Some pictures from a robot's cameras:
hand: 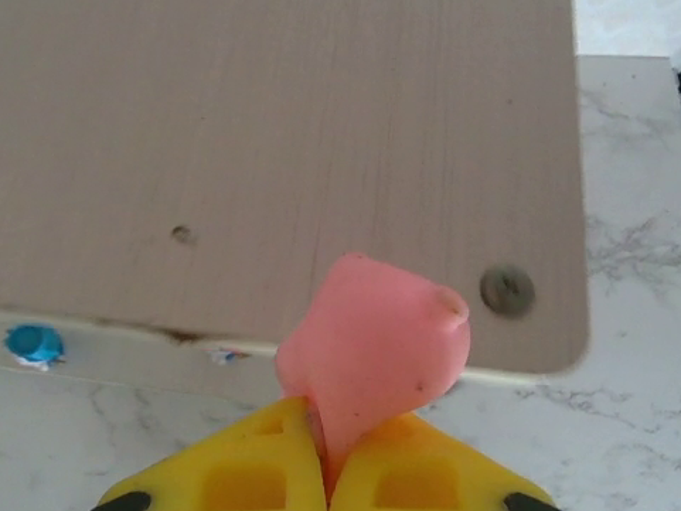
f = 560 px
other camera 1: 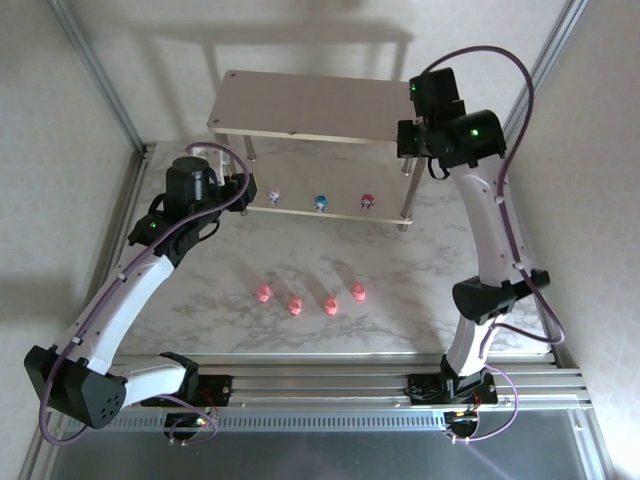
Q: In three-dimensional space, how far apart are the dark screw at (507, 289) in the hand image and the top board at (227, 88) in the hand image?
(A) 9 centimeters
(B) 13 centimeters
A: (A)
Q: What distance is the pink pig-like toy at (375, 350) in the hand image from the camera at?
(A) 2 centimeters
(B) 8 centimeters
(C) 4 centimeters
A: (B)
